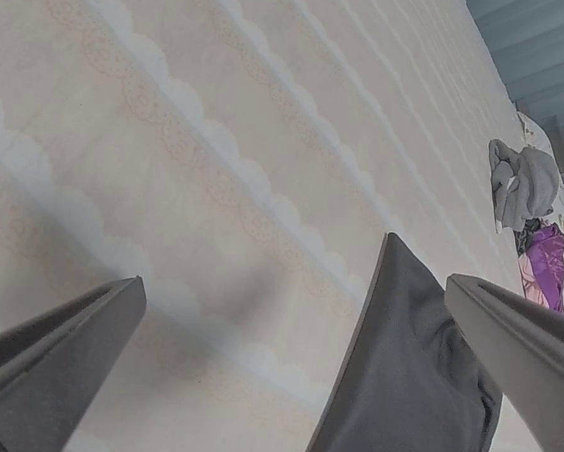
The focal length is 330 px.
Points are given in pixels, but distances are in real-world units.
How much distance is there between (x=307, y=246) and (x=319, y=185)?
0.142 ft

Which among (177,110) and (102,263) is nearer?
(102,263)

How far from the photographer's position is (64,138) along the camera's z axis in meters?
0.12

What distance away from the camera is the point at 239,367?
168mm

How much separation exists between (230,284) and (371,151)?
0.564ft

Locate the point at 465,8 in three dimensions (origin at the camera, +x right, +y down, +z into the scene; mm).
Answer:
(661, -726, 882)

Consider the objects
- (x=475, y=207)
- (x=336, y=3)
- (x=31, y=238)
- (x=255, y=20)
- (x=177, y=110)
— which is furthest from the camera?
(x=475, y=207)

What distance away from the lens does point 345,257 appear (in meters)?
0.23

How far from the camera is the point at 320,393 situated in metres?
0.20

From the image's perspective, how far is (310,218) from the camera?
212 mm

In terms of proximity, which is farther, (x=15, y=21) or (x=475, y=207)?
(x=475, y=207)

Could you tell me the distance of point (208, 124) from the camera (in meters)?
0.17

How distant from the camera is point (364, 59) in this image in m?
0.29

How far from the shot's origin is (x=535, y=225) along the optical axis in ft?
2.24

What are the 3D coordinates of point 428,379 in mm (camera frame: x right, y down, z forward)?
(123, 140, 275)

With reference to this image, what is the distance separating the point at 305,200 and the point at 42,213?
14.6cm

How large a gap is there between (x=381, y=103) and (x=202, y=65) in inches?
7.71

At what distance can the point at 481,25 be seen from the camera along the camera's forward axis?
3.967 ft

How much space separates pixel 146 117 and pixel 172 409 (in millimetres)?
132

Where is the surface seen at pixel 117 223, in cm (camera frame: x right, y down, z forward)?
(-6.8, 0.2, 13.2)

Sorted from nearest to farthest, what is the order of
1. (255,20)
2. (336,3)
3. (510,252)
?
(255,20) → (336,3) → (510,252)

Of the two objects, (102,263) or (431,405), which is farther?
(431,405)

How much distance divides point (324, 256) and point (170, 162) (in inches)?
4.59
